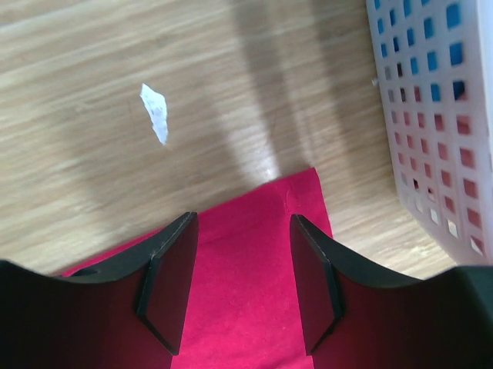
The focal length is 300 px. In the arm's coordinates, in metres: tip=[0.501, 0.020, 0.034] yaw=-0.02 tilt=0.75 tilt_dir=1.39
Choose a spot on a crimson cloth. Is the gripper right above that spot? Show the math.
Crimson cloth: pixel (242, 322)
Going straight down, the gripper lands at: (238, 213)
Offset right in the image ≈ 0.002 m
Offset up in the image ≈ -0.067 m
Image right, in the arm's axes = (cos(yaw), sin(yaw)) = (cos(-0.02), sin(-0.02)) = (1.000, -0.020)
Image up, in the arm's axes = (-sin(yaw), cos(yaw)) = (0.020, 1.000)
Move = offset right · image right + offset up · image up = 0.002 · (1.000, -0.020) + (-0.067) · (0.020, 1.000) = (0.001, -0.067) m
Target = tip + move = (0.501, 0.020) + (0.001, -0.067) = (0.502, -0.047) m
Length of the move = √(0.001² + (-0.067)²) = 0.067 m
Lined up (within 0.02 m)? 0.067 ≥ 0.02, so no
